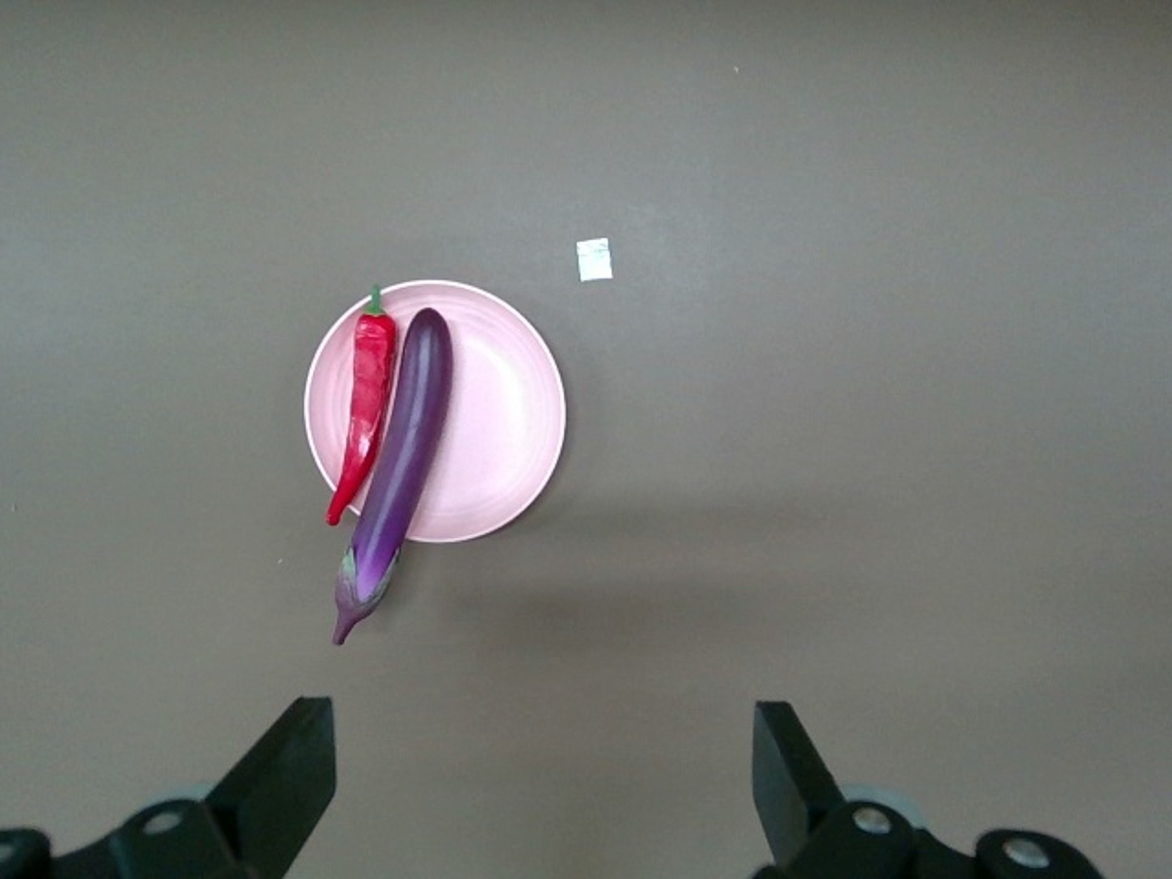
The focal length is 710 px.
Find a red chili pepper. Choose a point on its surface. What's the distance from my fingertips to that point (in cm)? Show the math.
Where the fingertips would meet: at (547, 715), depth ≈ 16.4 cm
Red chili pepper: at (363, 407), depth ≈ 52.8 cm
Ahead = object depth − fingertip depth = 52.8 − 16.4 = 36.4 cm
Right of the fingertips ≈ -16.0 cm
Down from the fingertips ≈ -9.2 cm
Straight-line distance = √(ahead² + right² + down²) = √(36.4² + (-16.0)² + (-9.2)²) = 40.8 cm
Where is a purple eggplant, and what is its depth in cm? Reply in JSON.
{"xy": [400, 467], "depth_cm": 50.1}
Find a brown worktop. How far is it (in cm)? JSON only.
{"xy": [879, 458], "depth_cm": 55.1}
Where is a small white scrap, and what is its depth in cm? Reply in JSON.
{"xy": [594, 260], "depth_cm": 54.0}
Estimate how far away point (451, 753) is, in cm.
59.3
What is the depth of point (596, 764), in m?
0.59
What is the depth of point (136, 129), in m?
0.54
